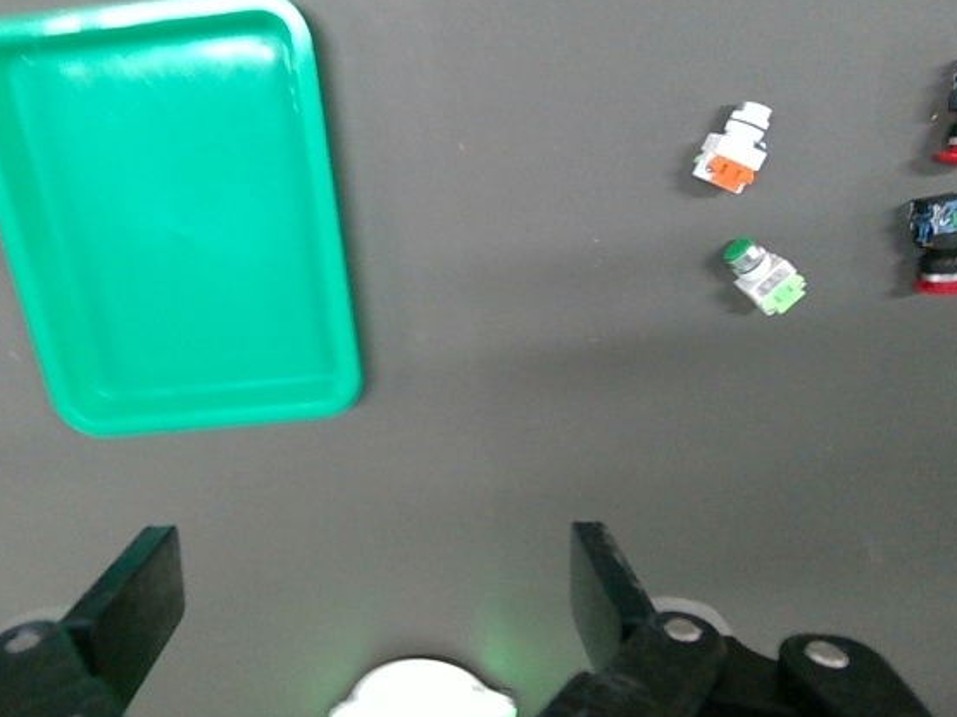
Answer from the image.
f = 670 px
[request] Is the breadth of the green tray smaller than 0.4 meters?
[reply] Yes
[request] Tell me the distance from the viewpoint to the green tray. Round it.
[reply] Around 0.52 meters.
